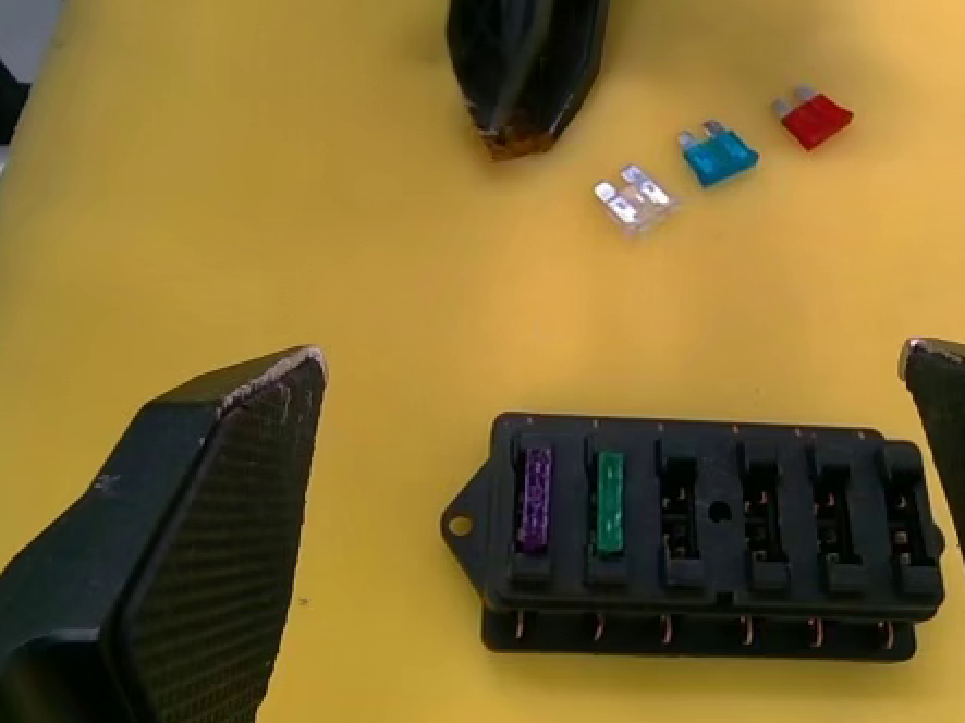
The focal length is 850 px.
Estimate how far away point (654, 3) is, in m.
0.267
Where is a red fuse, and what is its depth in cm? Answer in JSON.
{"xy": [813, 120], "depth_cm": 24.6}
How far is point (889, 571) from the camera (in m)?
0.164
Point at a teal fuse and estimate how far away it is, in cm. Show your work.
Location: (717, 157)
Edge pixels: (689, 163), (741, 139)
Size in pixels = √((741 − 689)² + (163 − 139)²) = 57 px
True size ≈ 1.7 cm
Distance = focal length × true size / size in pixels = 850 × 1.7 / 57 = 25.4 cm
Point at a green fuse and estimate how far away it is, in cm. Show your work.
Location: (611, 462)
Edge pixels: (608, 554), (611, 454)
Size in pixels = √((611 − 608)² + (554 − 454)²) = 100 px
True size ≈ 1.9 cm
Distance = focal length × true size / size in pixels = 850 × 1.9 / 100 = 16.1 cm
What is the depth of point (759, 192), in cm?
23.9
